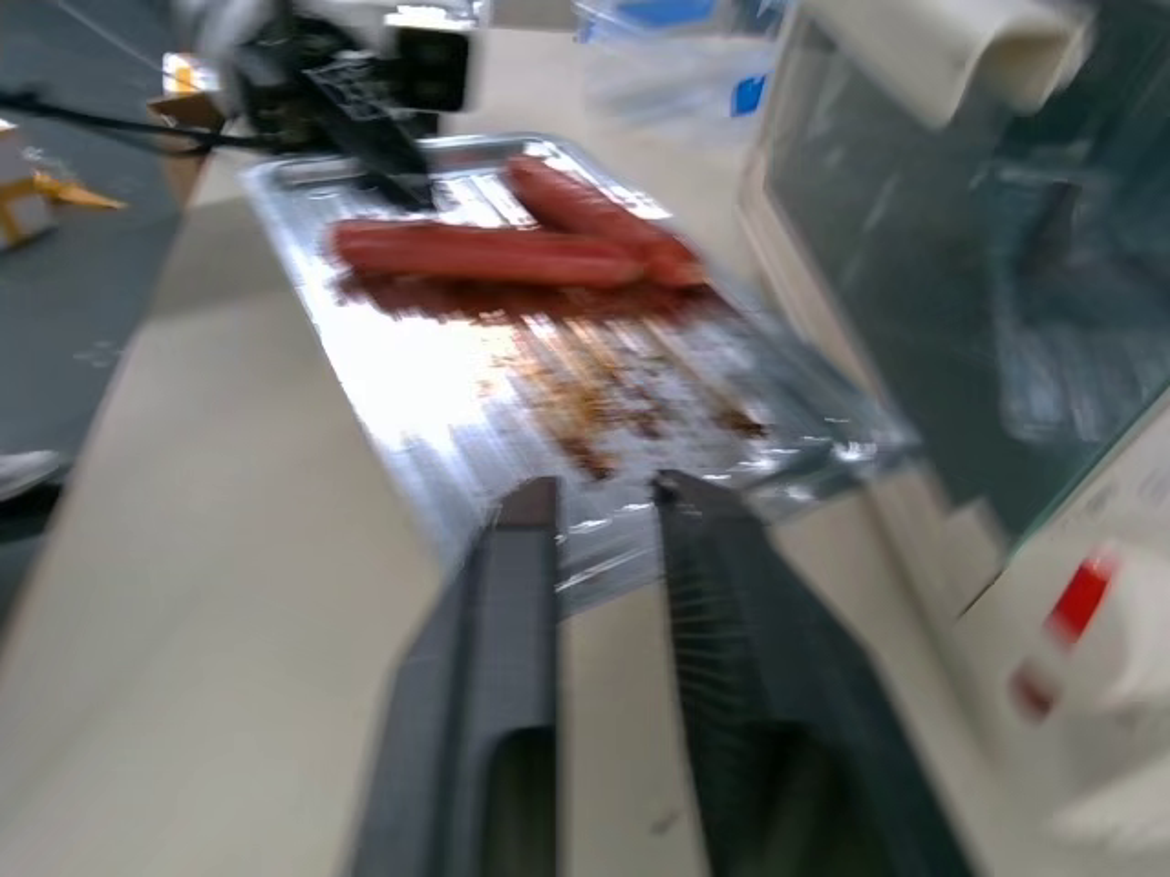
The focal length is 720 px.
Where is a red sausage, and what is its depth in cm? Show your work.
Position in the image: (375, 247)
Edge pixels: (332, 244), (641, 264)
Size in pixels = sqrt((641 - 332)^2 + (264 - 244)^2) = 310 px
Real size ≈ 9.6 cm
Distance = focal length * real size / size in pixels = 720 * 9.6 / 310 = 22.3 cm
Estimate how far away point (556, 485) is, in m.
0.093
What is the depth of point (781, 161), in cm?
36.7
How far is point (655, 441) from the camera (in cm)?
18.0
